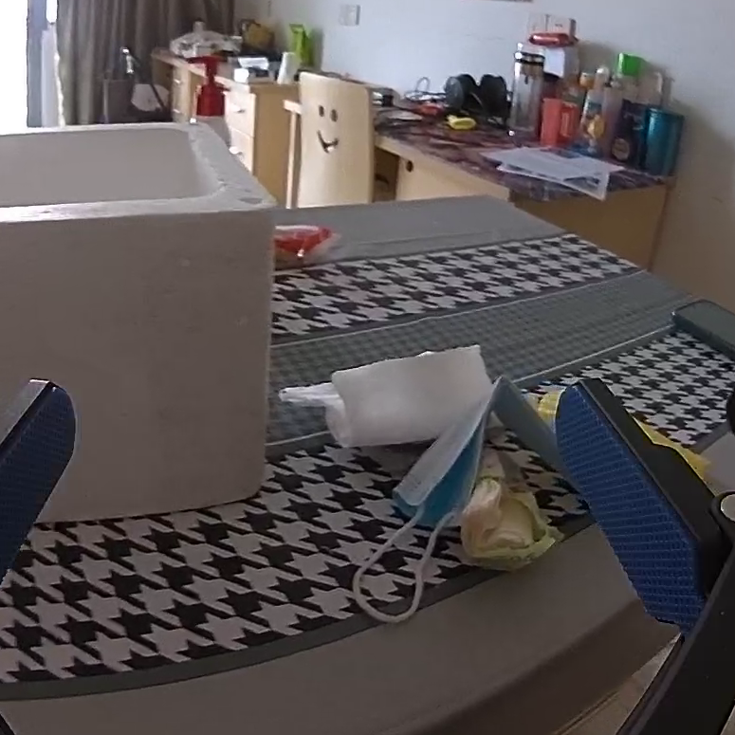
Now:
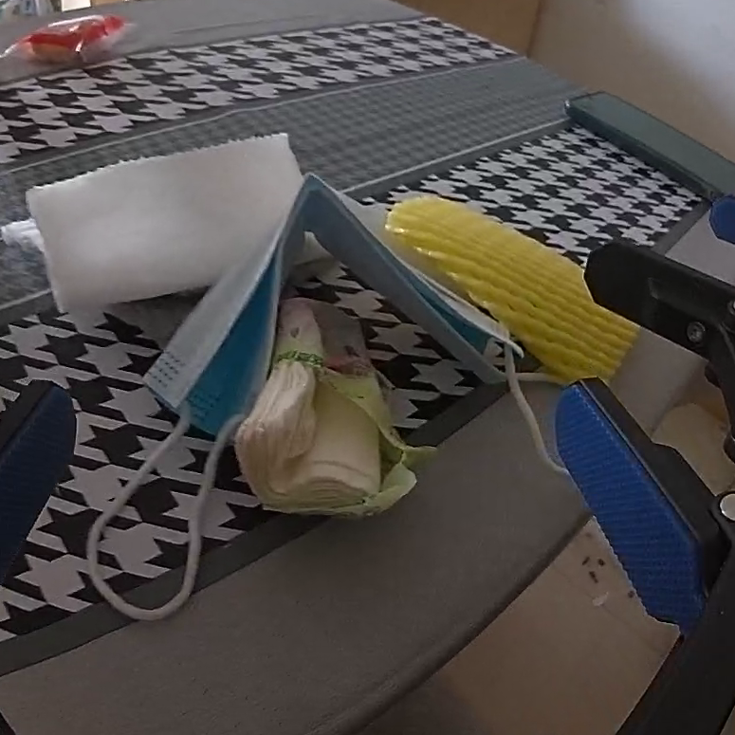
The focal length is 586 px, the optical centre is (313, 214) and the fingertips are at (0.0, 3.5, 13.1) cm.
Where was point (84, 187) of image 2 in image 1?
[367, 374]
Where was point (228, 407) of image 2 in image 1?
[443, 510]
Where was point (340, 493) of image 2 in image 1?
[514, 548]
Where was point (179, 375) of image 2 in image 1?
[417, 488]
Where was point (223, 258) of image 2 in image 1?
[444, 424]
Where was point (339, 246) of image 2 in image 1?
[510, 421]
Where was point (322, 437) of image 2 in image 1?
[505, 519]
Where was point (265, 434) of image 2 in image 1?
[478, 512]
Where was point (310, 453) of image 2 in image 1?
[498, 527]
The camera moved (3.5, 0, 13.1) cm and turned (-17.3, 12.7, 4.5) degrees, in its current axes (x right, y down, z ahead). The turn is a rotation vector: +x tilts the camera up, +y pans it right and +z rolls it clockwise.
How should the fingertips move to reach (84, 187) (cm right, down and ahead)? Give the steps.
Match in image 1: (367, 374)
Lens distortion: too large to triangulate
Depth by eye ≈ 17.3 cm
Right of the camera ≈ -7.1 cm
Down from the camera ≈ -0.8 cm
From the fingertips = (right, down, depth) - fingertips = (-7.1, -0.8, 17.3) - (0.0, 3.5, 13.1) = (-7.1, -4.3, 4.2) cm
Between the fingers? no
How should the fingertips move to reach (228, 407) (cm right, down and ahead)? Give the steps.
Match in image 1: (443, 510)
Lens distortion: too large to triangulate
Depth by eye ≈ 16.3 cm
Right of the camera ≈ -2.5 cm
Down from the camera ≈ 5.6 cm
From the fingertips = (right, down, depth) - fingertips = (-2.5, 5.6, 16.3) - (0.0, 3.5, 13.1) = (-2.5, 2.1, 3.2) cm
Between the fingers? no
